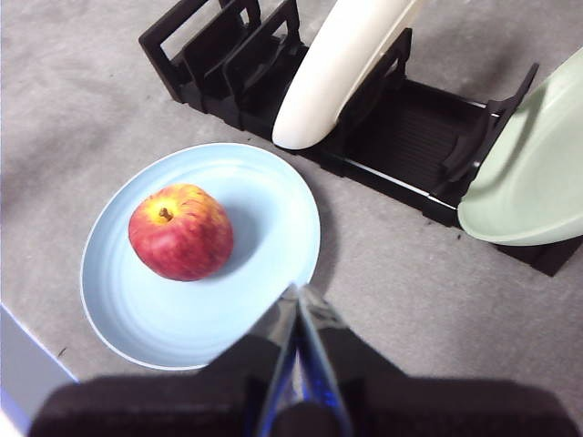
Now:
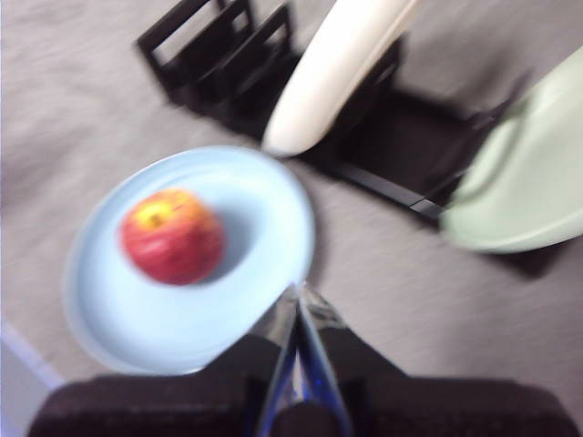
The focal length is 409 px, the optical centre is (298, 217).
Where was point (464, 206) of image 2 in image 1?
[477, 199]
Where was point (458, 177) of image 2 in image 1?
[469, 172]
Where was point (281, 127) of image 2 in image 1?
[291, 120]
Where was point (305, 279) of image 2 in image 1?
[312, 275]
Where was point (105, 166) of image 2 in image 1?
[113, 162]
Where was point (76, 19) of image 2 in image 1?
[82, 15]
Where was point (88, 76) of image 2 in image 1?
[95, 71]
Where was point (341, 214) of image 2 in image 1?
[350, 208]
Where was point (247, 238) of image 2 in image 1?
[257, 232]
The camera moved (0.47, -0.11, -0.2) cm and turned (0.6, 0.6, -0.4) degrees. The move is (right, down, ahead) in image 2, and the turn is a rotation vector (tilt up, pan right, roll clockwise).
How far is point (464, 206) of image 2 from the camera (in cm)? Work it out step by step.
In image 1: (477, 199)
Lens distortion: small
With the camera's turn undone = (477, 199) rotated by (-0.6, -0.6, 0.4) degrees = (472, 205)
Parallax in x = 472 - 464 = 8 px, too small to triangulate
Depth ≈ 31.0 cm
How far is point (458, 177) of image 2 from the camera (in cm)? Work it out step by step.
In image 1: (469, 172)
Lens distortion: small
With the camera's turn undone = (469, 172) rotated by (-0.6, -0.6, 0.4) degrees = (464, 178)
Parallax in x = 464 - 458 = 6 px, too small to triangulate
Depth ≈ 31.8 cm
